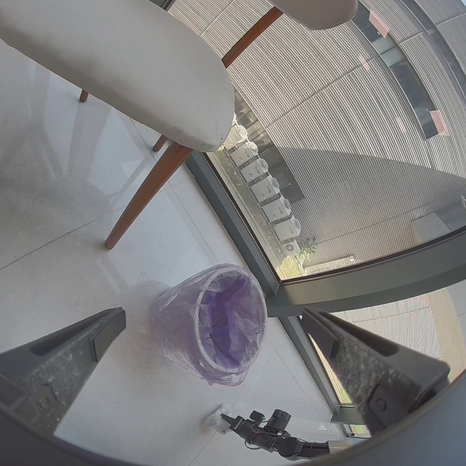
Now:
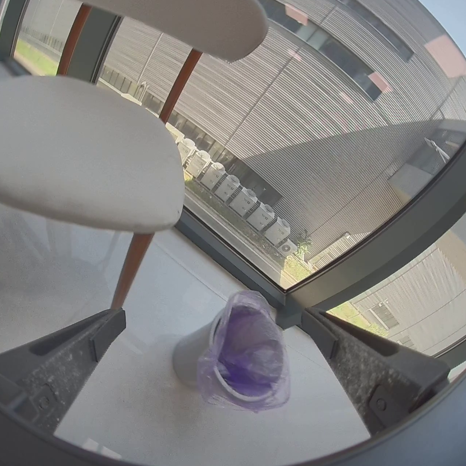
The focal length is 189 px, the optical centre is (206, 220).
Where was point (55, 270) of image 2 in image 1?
[65, 188]
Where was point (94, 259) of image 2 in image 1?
[106, 190]
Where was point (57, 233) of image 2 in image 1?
[78, 155]
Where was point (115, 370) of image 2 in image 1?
[89, 300]
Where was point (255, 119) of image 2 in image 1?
[304, 111]
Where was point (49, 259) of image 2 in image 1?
[62, 176]
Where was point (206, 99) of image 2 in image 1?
[265, 77]
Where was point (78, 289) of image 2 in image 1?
[81, 213]
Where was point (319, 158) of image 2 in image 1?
[354, 171]
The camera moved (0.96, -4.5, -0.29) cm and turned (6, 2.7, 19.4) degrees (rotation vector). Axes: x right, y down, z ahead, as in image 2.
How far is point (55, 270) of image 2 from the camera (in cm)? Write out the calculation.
Same point in image 1: (65, 188)
Lens distortion: too large to triangulate
Depth by eye ≈ 42.9 cm
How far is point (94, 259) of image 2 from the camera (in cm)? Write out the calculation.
Same point in image 1: (106, 190)
Lens distortion: too large to triangulate
Depth by eye ≈ 52.3 cm
